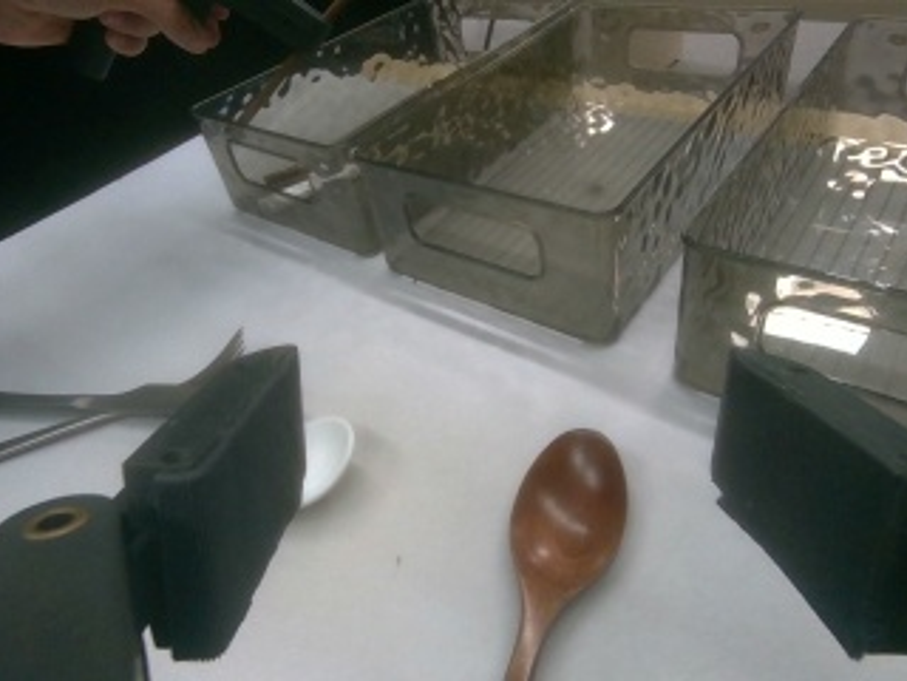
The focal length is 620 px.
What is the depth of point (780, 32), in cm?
35.7
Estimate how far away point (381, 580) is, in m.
0.234
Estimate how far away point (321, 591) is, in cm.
23.4
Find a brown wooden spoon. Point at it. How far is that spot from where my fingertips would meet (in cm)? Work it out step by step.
Where the fingertips would meet: pixel (501, 389), depth ≈ 11.2 cm
Brown wooden spoon: pixel (565, 523), depth ≈ 22.1 cm
Forward = object depth − fingertip depth = 22.1 − 11.2 = 10.9 cm
Right of the fingertips ≈ 3.2 cm
Down from the fingertips ≈ 5.6 cm
Straight-line distance = √(forward² + right² + down²) = √(10.9² + 3.2² + 5.6²) = 12.7 cm
